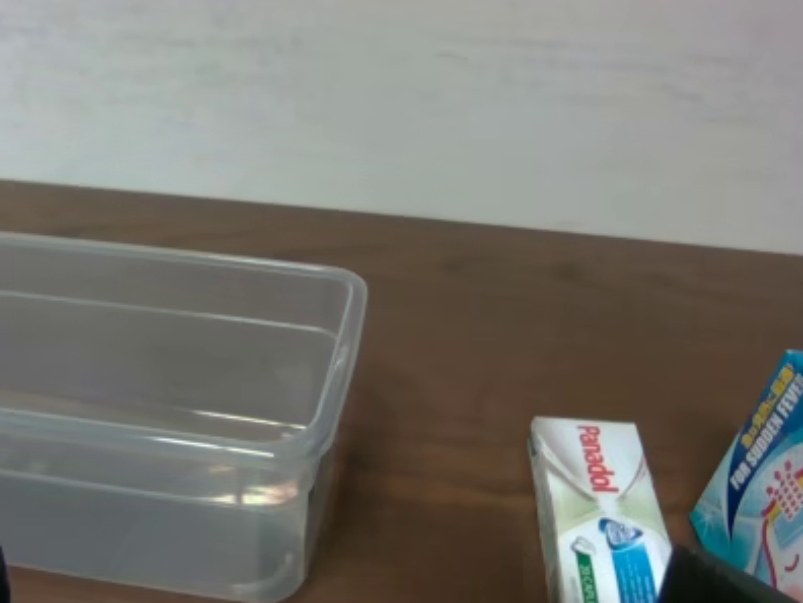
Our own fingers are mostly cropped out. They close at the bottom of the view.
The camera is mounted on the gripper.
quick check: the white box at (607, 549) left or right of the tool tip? Right
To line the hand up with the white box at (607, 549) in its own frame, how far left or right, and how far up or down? Right by 11.3 centimetres; down by 11.5 centimetres
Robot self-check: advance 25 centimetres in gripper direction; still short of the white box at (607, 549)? No
